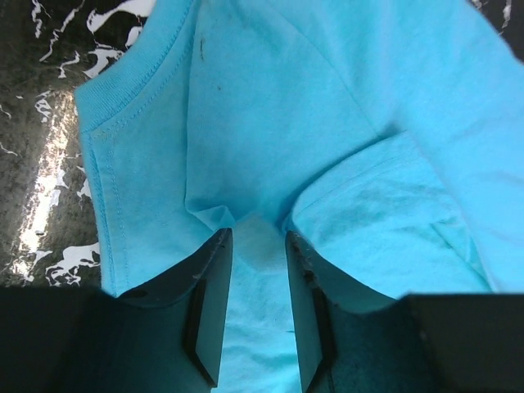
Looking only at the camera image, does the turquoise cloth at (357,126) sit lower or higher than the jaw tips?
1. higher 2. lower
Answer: 1. higher
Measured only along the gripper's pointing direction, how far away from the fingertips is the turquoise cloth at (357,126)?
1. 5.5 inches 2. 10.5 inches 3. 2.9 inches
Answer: 3. 2.9 inches
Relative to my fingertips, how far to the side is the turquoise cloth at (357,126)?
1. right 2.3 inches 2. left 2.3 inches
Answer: 1. right 2.3 inches
